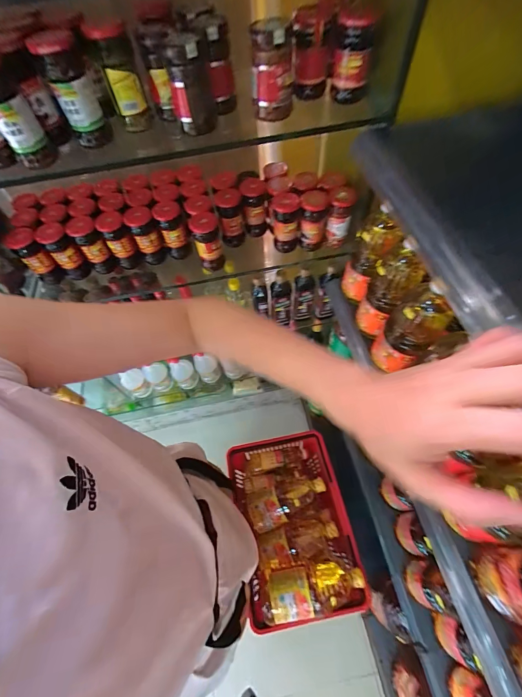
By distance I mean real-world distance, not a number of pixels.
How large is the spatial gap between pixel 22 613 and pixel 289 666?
159.4 cm

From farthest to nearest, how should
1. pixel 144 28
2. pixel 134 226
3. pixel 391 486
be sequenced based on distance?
pixel 391 486 → pixel 134 226 → pixel 144 28

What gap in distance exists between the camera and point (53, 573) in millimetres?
203

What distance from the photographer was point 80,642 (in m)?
0.205

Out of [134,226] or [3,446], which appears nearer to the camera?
[3,446]

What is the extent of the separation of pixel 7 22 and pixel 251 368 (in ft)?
2.232

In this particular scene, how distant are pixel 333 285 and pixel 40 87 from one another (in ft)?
2.403

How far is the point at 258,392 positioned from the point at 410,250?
3.379 feet

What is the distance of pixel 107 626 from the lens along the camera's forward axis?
229 mm

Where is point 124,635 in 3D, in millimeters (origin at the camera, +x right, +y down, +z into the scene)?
(-108, 226, 241)

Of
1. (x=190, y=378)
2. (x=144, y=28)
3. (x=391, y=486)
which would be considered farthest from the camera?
(x=190, y=378)

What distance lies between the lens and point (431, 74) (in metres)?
0.654

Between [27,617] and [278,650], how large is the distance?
5.205 feet

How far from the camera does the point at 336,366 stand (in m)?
0.286

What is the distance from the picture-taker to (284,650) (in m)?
1.290

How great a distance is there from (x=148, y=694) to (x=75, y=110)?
743mm

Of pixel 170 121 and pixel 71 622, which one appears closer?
pixel 71 622

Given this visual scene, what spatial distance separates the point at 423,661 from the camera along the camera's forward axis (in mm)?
787

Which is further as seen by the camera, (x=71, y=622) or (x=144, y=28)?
(x=144, y=28)

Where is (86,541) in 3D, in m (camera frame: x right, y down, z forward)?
(-0.134, 0.148, 0.235)

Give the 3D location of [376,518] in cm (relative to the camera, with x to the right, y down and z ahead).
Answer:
(35.7, 52.3, 94.2)

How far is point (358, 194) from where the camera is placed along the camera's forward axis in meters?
0.736

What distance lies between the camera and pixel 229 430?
180.5 centimetres
